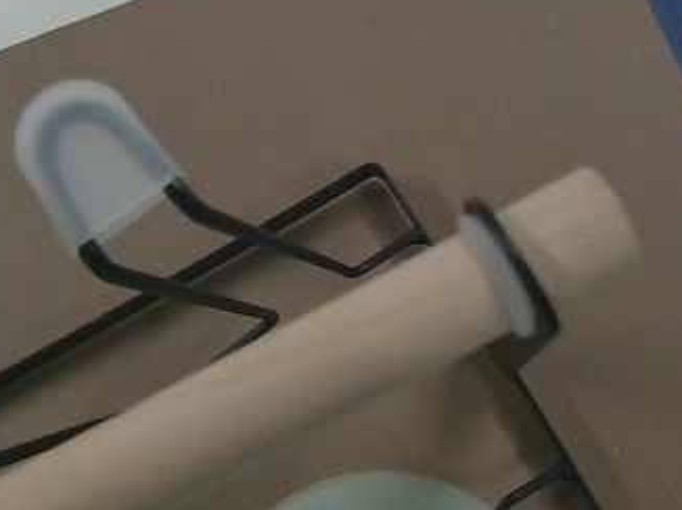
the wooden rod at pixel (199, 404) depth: 12 centimeters
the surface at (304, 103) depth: 32 centimeters
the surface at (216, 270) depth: 31 centimeters
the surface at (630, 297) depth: 29 centimeters
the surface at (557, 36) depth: 31 centimeters
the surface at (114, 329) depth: 31 centimeters
